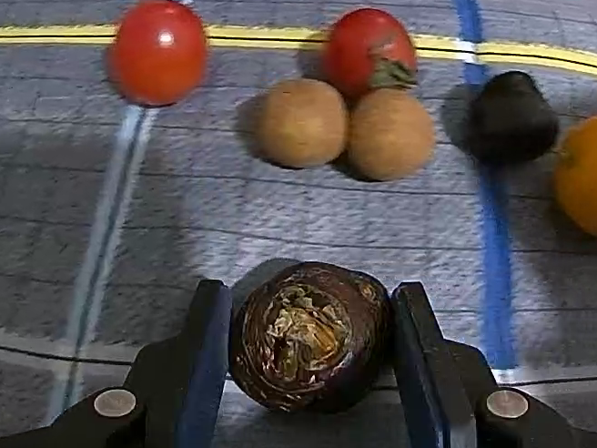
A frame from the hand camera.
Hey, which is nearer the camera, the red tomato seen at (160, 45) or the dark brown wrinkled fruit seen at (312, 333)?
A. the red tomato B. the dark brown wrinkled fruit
B.
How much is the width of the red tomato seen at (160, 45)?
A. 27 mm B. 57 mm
A.
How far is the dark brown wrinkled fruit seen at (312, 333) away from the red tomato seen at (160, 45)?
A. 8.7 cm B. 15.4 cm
A.
